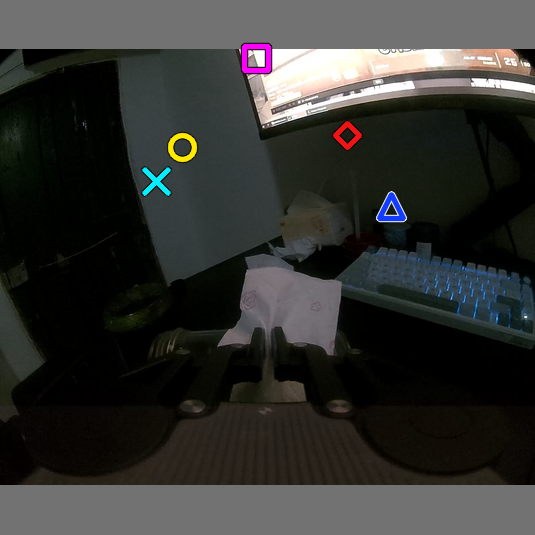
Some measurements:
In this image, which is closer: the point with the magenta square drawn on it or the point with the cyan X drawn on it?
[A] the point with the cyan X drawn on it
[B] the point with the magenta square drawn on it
[B]
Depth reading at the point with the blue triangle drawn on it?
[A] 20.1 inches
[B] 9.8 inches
[A]
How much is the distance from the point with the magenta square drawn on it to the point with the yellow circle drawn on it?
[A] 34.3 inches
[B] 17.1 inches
[A]
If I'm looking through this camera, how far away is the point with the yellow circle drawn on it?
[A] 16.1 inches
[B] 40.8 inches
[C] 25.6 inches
[B]
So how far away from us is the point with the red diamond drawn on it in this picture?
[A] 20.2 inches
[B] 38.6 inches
[A]
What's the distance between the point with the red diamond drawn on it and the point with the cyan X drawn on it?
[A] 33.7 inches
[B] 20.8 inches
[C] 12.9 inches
[A]
